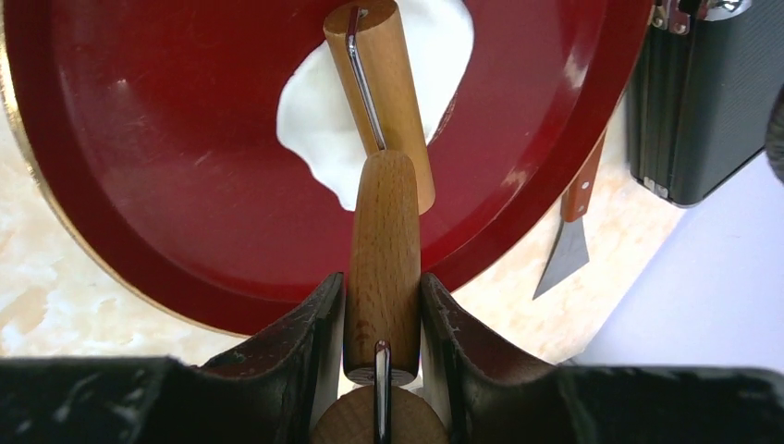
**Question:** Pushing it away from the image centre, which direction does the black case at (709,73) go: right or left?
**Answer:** Right.

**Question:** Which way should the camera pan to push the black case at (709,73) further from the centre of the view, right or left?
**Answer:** Left.

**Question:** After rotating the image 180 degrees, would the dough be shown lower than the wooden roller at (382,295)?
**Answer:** Yes.

